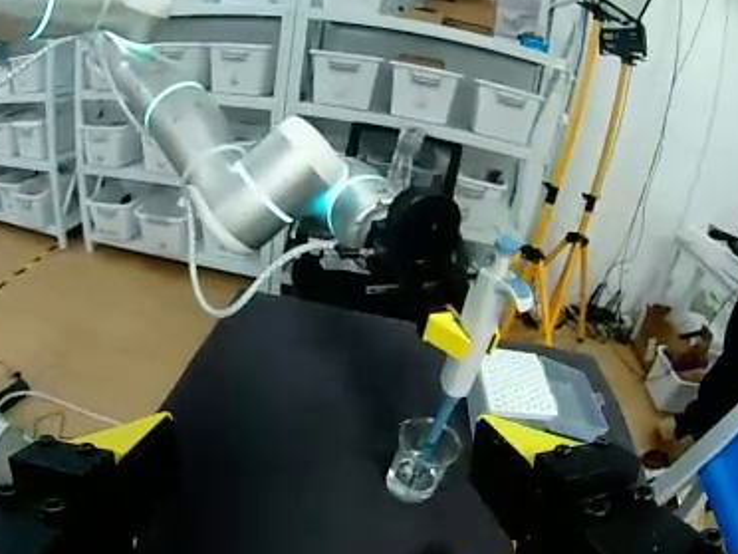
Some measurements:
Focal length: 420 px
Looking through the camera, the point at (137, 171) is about 1.827 m away.
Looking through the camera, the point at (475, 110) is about 1.629 m away.
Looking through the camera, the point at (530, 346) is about 0.726 m away.
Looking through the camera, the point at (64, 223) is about 2.026 m away.
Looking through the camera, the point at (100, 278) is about 1.872 m away.
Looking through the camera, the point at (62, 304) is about 1.634 m away.
